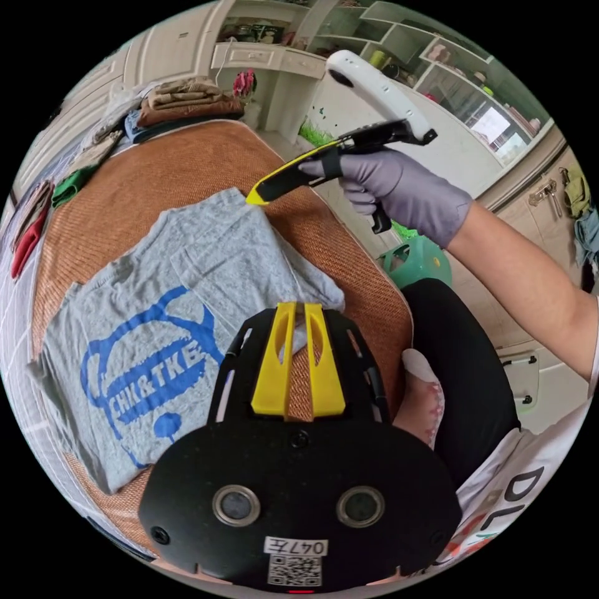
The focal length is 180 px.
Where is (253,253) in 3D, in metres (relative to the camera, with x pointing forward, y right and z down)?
(0.376, -0.107, -0.116)

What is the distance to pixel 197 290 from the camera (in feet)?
1.057

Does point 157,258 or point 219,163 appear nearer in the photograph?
point 157,258

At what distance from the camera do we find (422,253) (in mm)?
1171

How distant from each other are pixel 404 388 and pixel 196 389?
0.418 m

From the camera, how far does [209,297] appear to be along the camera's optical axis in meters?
0.324

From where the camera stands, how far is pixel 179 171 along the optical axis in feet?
1.395

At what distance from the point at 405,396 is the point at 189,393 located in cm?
41.7

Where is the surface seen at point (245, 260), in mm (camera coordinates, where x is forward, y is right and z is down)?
(367, -121, -97)

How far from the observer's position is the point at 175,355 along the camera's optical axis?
268 millimetres

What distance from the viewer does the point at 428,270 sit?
3.659 feet

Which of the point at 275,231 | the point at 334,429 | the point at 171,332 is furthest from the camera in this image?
the point at 275,231

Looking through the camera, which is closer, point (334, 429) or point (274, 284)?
point (334, 429)

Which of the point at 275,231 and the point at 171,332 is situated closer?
the point at 171,332

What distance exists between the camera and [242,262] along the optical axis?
36.4 centimetres

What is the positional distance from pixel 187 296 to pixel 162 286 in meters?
0.068

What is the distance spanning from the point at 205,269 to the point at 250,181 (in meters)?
0.354

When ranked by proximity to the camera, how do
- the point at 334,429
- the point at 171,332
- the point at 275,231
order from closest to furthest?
the point at 334,429 → the point at 171,332 → the point at 275,231

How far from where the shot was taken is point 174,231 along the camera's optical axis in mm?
345

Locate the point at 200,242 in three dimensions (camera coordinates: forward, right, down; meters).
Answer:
(0.356, -0.234, -0.146)

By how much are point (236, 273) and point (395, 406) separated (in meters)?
0.440

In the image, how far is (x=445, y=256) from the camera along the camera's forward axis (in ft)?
4.413

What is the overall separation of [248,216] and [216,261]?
5.70 inches
